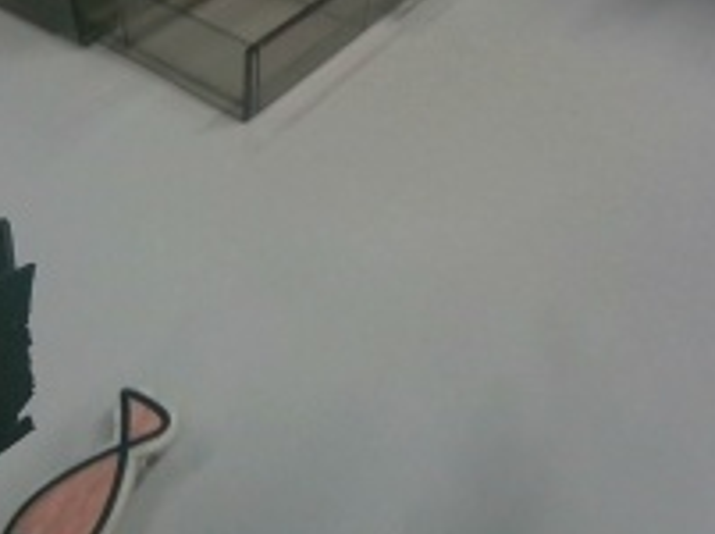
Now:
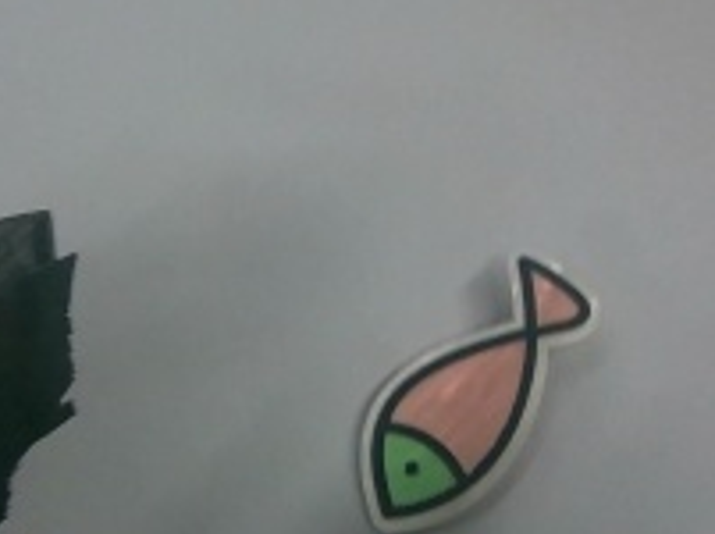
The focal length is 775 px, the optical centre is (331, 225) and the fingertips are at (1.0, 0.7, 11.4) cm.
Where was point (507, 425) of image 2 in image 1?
[99, 522]
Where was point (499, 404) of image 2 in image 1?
[94, 506]
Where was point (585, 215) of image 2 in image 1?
[202, 347]
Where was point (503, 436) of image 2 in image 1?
[94, 531]
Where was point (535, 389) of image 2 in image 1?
[123, 490]
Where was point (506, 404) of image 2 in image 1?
[99, 505]
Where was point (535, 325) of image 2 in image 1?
[127, 440]
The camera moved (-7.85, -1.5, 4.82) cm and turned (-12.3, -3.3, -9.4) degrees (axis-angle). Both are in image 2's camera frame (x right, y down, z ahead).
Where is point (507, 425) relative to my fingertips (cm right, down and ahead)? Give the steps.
Match in image 1: (99, 522)
Lens distortion: small
Without the rotation = (99, 522) rotated by (12.3, 3.3, 9.4) degrees = (128, 306)
Disparity in x = 128 - 507 = -379 px
Pixels from centre = 128 - 331 = -203 px
Depth = (focal length * move right - pixels from centre * move ahead) / disparity = (775 * (-7.85) - (-203) * 4.82) / (-379) = (-6083.75 - (-978.46)) / (-379) = -5105.29 / (-379) = 13.5 cm
Right of the camera = (x - centre x) * depth / focal length = (507 - 331) * 13.5 / 775 = 3.1 cm
Down from the camera = (y - centre y) * depth / focal length = (425 - 225) * 13.5 / 775 = 3.5 cm
From the fingertips = (right, down, depth) - fingertips = (3.1, 3.5, 13.5) - (1.0, 0.7, 11.4) = (2.1, 2.8, 2.1) cm
Between the fingers? no
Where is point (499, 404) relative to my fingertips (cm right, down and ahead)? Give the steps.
Match in image 1: (94, 506)
Lens distortion: small
Without the rotation = (94, 506) rotated by (12.3, 3.3, 9.4) degrees = (125, 291)
Disparity in x = 125 - 499 = -374 px
Pixels from centre = 125 - 331 = -206 px
Depth = (focal length * move right - pixels from centre * move ahead) / disparity = (775 * (-7.85) - (-206) * 4.82) / (-374) = (-6083.75 - (-992.92)) / (-374) = -5090.83 / (-374) = 13.6 cm
Right of the camera = (x - centre x) * depth / focal length = (499 - 331) * 13.6 / 775 = 2.9 cm
Down from the camera = (y - centre y) * depth / focal length = (404 - 225) * 13.6 / 775 = 3.1 cm
From the fingertips = (right, down, depth) - fingertips = (2.9, 3.1, 13.6) - (1.0, 0.7, 11.4) = (1.9, 2.4, 2.2) cm
Between the fingers? no
